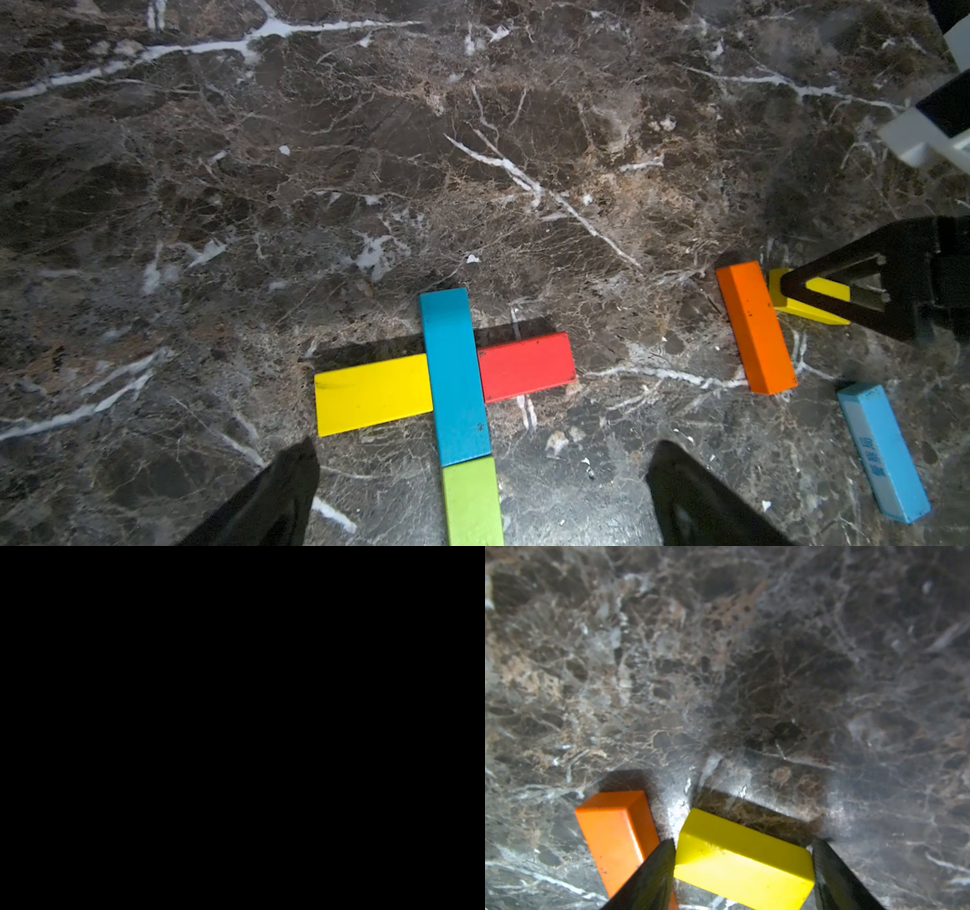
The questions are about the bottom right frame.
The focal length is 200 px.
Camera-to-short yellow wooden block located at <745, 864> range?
8.6cm.
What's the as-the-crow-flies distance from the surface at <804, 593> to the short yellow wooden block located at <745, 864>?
10.1cm.
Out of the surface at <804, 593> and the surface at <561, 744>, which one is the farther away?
The surface at <561, 744>.
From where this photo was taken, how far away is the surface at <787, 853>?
8.8cm.
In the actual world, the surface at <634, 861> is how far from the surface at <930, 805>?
13.6cm.
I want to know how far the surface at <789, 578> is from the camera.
6.9cm.
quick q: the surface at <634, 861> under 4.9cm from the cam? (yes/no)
No.
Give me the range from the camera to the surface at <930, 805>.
7.9cm.
